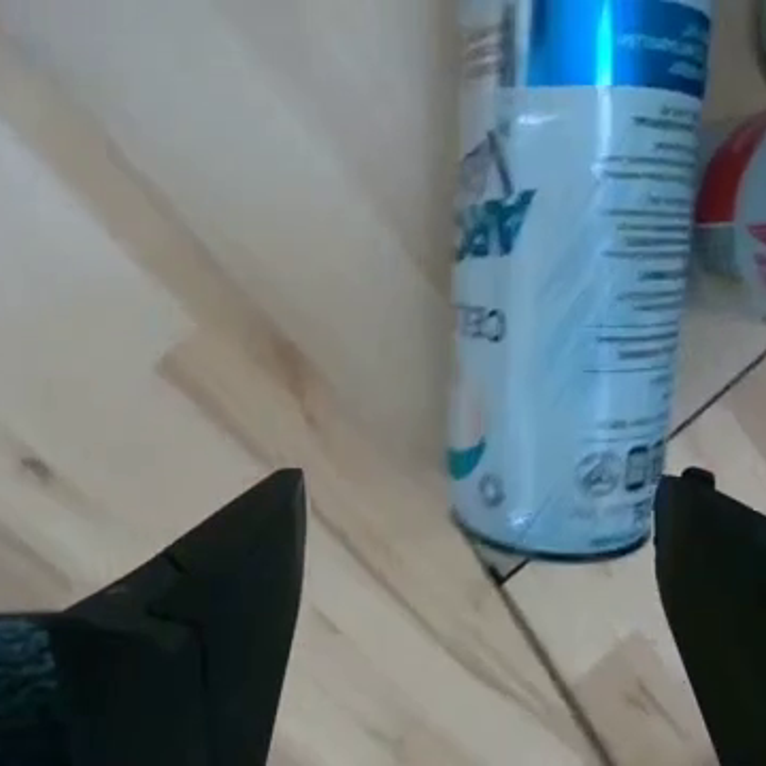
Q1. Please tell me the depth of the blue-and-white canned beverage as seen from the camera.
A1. 15.0 centimeters

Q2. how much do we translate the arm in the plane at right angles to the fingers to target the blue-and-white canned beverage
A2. 2.2 centimeters right, 1.7 centimeters up

